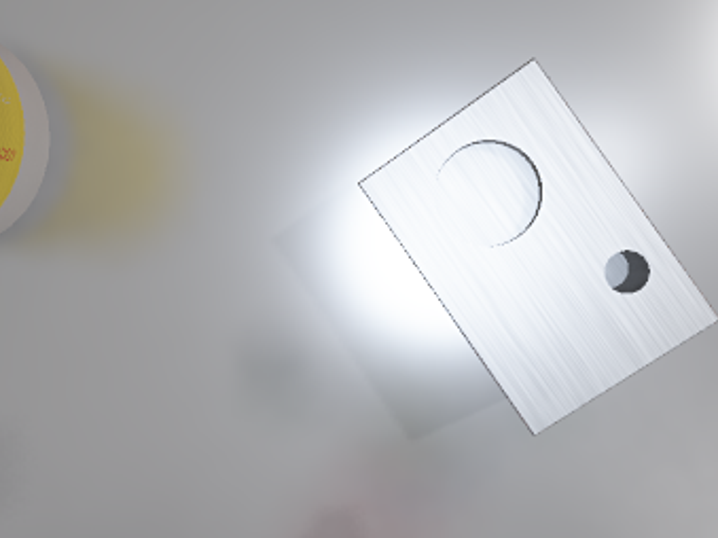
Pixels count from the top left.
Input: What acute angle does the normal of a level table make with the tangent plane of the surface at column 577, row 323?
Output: approx. 90 degrees
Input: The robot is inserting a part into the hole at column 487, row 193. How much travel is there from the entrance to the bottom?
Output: approx. 0.6cm
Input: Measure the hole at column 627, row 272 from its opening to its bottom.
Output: approx. 1.8cm
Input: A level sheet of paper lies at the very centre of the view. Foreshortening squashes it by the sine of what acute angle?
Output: approx. 84 degrees
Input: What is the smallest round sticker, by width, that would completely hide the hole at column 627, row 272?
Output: approx. 1.0cm
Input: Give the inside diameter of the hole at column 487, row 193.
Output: approx. 2.4cm
